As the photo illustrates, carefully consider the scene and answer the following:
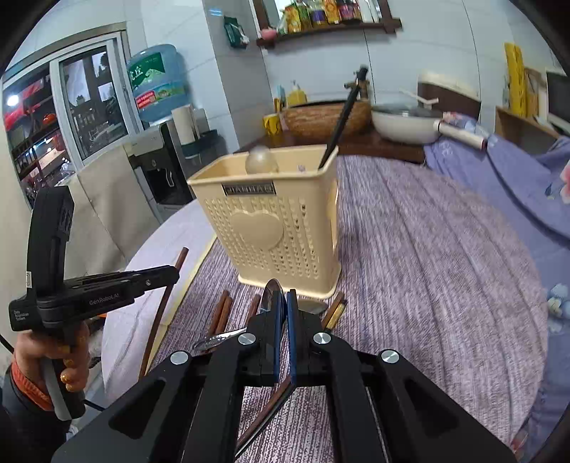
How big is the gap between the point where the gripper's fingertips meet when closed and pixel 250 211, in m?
0.097

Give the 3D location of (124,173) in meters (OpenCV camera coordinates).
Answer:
(-0.833, -0.348, 0.876)

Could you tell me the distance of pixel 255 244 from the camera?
0.226 m

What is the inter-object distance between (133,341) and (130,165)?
104.3cm

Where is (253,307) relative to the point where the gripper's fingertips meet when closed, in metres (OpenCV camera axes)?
(-0.039, 0.045, 0.126)

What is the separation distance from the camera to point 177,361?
0.061m

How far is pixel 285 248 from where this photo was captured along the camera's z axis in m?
0.215

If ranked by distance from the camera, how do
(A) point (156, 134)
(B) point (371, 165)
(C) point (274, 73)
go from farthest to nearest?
1. (C) point (274, 73)
2. (A) point (156, 134)
3. (B) point (371, 165)

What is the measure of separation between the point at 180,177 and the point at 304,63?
87.8 centimetres

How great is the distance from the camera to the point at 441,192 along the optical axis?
14.40 inches

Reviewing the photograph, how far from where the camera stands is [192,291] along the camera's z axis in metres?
0.295

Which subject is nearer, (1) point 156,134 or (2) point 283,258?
(2) point 283,258

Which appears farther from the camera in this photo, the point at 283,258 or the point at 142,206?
the point at 142,206

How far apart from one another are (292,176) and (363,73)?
0.131m

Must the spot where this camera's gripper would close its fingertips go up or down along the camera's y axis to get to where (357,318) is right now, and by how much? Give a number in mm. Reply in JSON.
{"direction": "down", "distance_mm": 48}

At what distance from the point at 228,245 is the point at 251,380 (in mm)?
197

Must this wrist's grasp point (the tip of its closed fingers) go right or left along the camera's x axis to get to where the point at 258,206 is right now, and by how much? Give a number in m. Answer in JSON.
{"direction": "left", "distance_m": 0.024}

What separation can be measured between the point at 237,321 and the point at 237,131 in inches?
36.64

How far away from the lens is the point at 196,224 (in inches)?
17.58

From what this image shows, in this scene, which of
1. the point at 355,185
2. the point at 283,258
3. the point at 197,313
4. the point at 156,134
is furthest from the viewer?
the point at 156,134

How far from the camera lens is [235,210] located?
0.667 ft

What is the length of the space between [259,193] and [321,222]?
57 millimetres

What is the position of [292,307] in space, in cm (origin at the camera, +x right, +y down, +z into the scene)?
(0.4, 3.2, 10.2)

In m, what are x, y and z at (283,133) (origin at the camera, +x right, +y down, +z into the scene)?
(-0.010, -0.545, 1.025)

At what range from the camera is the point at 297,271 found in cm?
23.4

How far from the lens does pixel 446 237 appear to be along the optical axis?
270 mm

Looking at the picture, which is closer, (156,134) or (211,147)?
(156,134)
